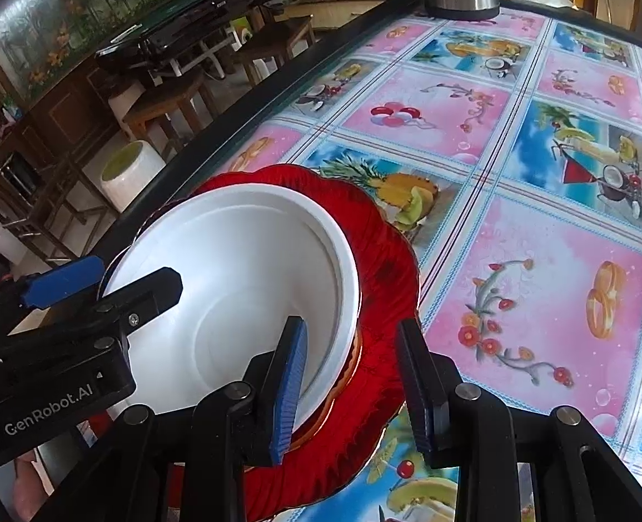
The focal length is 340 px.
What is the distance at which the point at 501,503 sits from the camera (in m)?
0.04

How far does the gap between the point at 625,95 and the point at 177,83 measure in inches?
61.51

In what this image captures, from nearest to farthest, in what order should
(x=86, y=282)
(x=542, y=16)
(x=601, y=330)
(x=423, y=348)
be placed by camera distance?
(x=423, y=348) < (x=601, y=330) < (x=86, y=282) < (x=542, y=16)

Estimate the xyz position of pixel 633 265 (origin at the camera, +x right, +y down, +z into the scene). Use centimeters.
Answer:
(19.8, 0.6, 15.0)

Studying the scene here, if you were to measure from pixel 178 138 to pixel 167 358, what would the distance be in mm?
1683

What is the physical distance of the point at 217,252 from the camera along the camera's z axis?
0.669 feet

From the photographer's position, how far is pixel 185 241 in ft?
0.65

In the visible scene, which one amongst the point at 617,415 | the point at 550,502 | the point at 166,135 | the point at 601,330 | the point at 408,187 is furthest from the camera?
the point at 166,135

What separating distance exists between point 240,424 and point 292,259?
116 millimetres

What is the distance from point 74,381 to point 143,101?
63.82 inches

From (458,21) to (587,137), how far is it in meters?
0.30

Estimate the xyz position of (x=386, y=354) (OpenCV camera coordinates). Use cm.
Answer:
(2.7, 3.9, 13.7)

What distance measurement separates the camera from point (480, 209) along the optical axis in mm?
207

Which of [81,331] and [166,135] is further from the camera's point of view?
[166,135]

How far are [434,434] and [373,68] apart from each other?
36.6 cm

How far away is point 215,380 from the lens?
7.34 inches

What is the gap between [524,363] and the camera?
151mm

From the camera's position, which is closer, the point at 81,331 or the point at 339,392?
the point at 81,331

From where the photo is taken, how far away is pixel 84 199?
1.77 m

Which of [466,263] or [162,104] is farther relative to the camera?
[162,104]

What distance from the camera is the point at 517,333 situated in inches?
6.28

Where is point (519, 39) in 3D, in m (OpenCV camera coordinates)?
(0.257, -0.293, 0.325)

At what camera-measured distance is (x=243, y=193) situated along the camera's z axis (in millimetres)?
187
